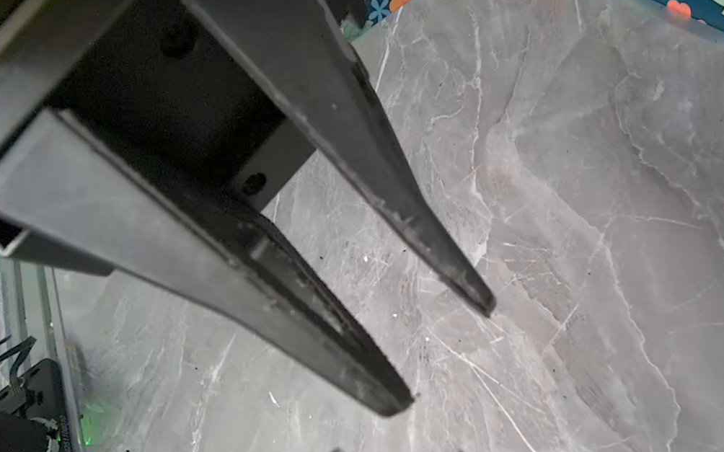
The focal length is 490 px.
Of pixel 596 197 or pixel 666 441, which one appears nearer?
pixel 666 441

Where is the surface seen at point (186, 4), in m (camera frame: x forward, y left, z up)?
(0.094, 0.029, 0.036)

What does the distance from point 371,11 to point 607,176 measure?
47.4cm

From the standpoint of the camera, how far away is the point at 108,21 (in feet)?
0.307

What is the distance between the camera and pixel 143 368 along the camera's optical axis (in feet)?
1.708

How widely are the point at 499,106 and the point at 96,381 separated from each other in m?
0.498

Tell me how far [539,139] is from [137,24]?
44.1cm

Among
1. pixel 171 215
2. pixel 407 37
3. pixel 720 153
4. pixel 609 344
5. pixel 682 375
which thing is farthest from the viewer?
pixel 407 37

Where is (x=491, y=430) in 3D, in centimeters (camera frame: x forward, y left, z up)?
(34.1, -9.8, -14.3)

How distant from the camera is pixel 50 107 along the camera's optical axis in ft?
0.313

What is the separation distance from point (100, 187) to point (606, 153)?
441mm

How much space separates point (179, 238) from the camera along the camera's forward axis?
97 millimetres

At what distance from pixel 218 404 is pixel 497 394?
256 mm

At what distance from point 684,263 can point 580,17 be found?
12.85 inches

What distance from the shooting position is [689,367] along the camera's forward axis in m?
0.305

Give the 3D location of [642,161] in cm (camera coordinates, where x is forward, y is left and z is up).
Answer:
(41.2, -25.8, 5.5)

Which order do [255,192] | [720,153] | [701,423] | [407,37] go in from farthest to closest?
[407,37] > [720,153] > [701,423] > [255,192]

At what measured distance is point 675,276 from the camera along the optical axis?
13.53 inches

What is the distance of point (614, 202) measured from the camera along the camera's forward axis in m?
0.401

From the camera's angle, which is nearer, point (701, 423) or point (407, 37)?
point (701, 423)

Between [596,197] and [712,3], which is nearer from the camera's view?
[596,197]

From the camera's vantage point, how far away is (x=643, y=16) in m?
0.512

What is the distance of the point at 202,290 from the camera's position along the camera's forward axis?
9.9 centimetres
